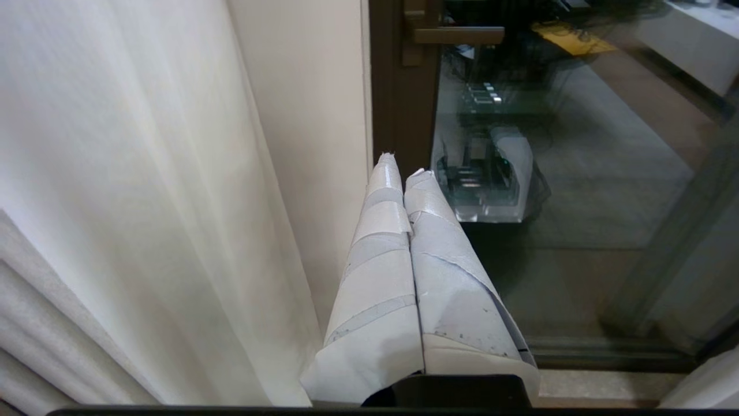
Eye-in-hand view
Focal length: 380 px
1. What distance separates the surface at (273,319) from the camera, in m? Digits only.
0.618
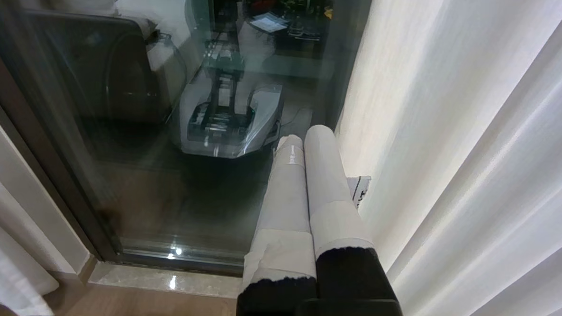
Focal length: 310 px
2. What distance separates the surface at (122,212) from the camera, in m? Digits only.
0.996
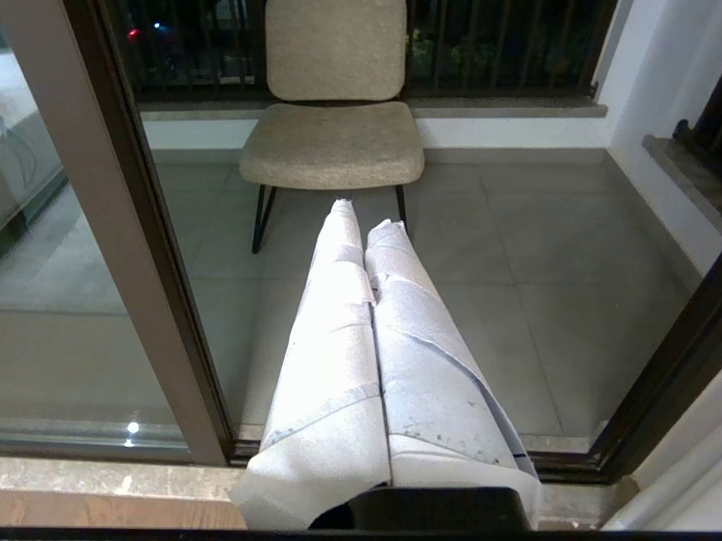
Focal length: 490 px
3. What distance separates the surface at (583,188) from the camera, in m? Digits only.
2.025
